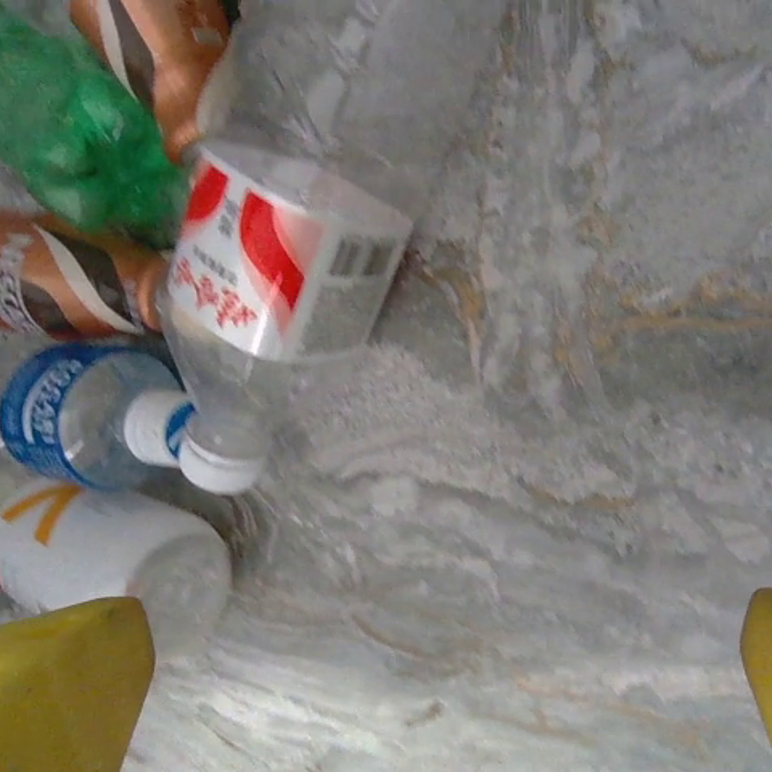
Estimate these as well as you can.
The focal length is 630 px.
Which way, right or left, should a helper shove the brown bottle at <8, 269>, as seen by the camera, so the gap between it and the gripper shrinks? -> right
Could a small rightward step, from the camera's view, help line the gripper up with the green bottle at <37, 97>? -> no
